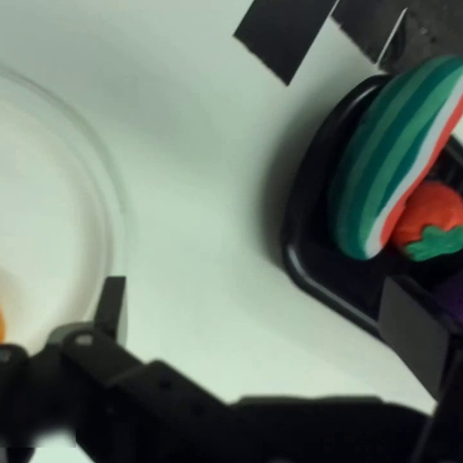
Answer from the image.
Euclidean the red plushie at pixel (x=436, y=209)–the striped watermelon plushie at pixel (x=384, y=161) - 3.1 inches.
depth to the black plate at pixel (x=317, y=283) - 11.7 inches.
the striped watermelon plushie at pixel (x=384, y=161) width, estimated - 1.8 inches.
